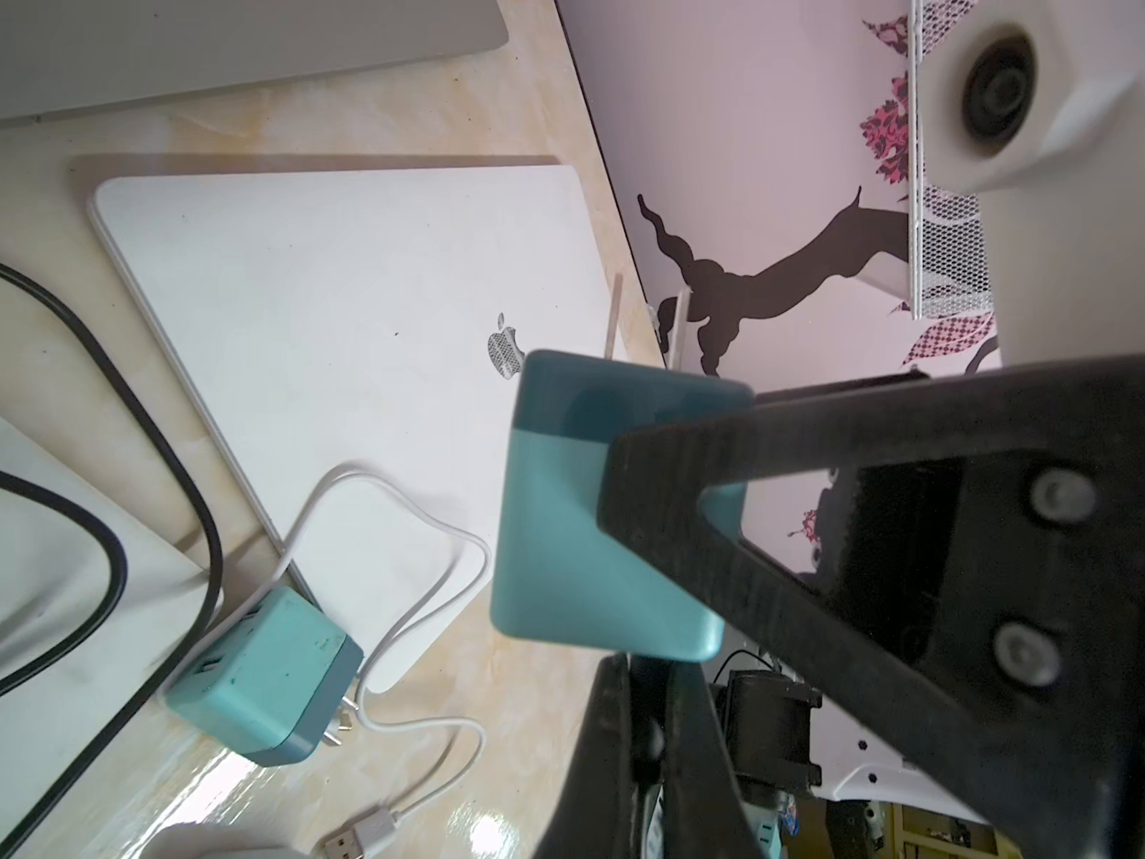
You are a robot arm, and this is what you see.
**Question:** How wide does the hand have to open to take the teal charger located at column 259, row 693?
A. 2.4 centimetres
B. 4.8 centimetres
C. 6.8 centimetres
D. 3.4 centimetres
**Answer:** B.

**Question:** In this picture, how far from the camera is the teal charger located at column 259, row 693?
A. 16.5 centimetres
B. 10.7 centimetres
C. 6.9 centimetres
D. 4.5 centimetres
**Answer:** A.

